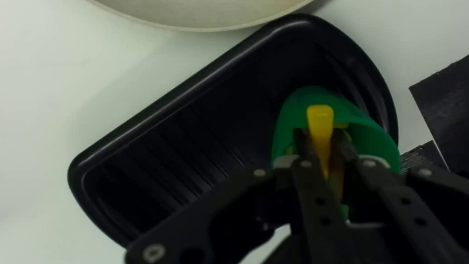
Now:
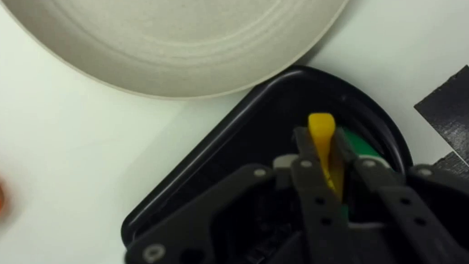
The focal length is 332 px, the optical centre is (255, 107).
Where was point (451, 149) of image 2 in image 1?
[431, 138]
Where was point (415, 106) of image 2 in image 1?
[410, 87]
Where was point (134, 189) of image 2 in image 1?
[89, 127]
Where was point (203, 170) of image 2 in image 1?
[174, 118]
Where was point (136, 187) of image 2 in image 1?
[92, 125]
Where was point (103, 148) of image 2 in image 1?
[59, 72]
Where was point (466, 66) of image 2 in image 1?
out of view
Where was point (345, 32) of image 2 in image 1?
out of view
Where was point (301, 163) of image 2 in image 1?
on the gripper
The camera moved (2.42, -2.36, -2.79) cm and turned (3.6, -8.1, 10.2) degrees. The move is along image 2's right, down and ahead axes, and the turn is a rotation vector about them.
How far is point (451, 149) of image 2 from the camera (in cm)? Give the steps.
In image 1: (431, 138)
Lens distortion: small
With the camera's turn undone = (431, 138) rotated by (-3.6, 8.1, -10.2) degrees = (502, 124)
Shift in x = 502 - 451 = 51 px
Pixels from centre = 502 - 255 = 247 px
Depth = (focal length * move right - pixels from centre * move ahead) / shift = (332 * 2.42 - 247 * (-2.79)) / 51 = (803.44 - (-689.13)) / 51 = 1492.57 / 51 = 29.3 cm
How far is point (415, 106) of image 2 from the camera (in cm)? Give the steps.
In image 1: (410, 87)
Lens distortion: small
With the camera's turn undone = (410, 87) rotated by (-3.6, 8.1, -10.2) degrees = (466, 73)
Shift in x = 466 - 415 = 51 px
Pixels from centre = 466 - 255 = 211 px
Depth = (focal length * move right - pixels from centre * move ahead) / shift = (332 * 2.42 - 211 * (-2.79)) / 51 = (803.44 - (-588.69)) / 51 = 1392.13 / 51 = 27.3 cm
